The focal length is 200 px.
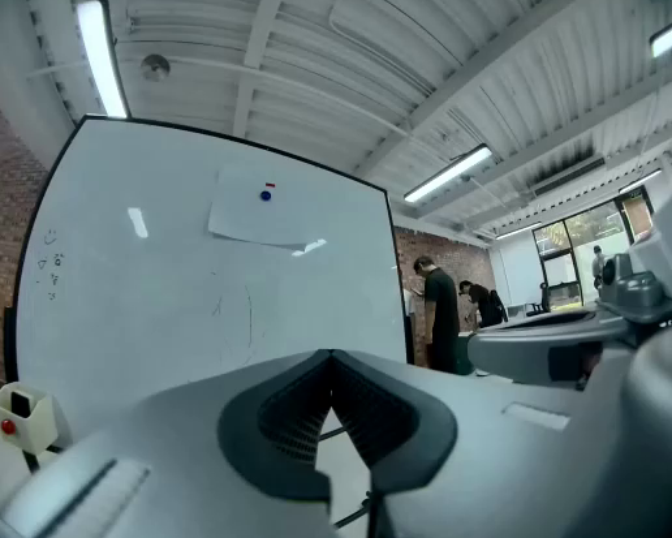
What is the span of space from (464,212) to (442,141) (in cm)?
210.5

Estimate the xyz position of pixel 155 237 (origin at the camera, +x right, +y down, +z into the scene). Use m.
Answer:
(-0.385, -0.061, 0.324)

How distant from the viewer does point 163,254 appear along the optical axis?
1.087 feet

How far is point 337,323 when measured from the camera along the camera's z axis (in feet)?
1.794

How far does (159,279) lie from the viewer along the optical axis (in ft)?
1.053

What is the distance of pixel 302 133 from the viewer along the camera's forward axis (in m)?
1.697

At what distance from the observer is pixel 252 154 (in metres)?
0.489

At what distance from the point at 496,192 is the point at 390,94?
2652 mm

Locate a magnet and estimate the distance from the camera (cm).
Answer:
[266, 193], 49.7 cm

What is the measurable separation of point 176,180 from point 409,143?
212.7 centimetres

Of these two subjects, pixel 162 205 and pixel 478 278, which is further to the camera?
pixel 478 278

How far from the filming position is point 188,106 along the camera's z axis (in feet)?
3.674

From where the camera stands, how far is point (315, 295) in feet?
1.731

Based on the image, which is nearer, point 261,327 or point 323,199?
point 261,327

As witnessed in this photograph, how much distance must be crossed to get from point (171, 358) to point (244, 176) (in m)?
0.472

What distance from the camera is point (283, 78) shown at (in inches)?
37.34

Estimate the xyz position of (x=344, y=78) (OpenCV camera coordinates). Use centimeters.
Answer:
(8.4, -147.6, 113.9)

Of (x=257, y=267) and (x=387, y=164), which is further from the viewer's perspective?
(x=387, y=164)
